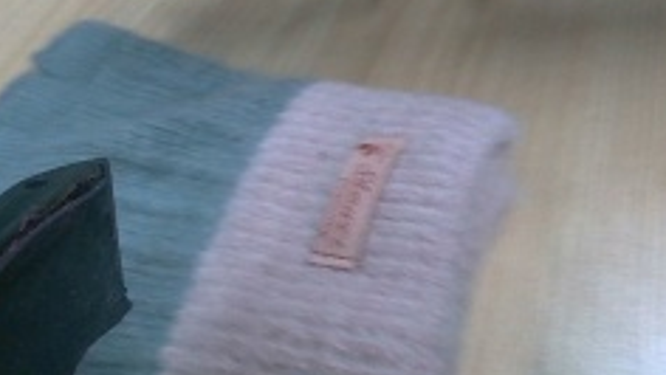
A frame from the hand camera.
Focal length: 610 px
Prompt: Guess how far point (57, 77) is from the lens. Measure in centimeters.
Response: 20.2

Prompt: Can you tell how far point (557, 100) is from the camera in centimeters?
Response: 18.0

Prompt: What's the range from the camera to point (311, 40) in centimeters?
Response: 21.1

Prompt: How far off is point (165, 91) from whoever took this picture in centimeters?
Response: 19.3

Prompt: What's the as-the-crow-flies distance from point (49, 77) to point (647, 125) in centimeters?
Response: 18.6

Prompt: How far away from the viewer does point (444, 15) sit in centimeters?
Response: 21.1

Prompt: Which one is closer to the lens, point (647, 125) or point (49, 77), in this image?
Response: point (647, 125)

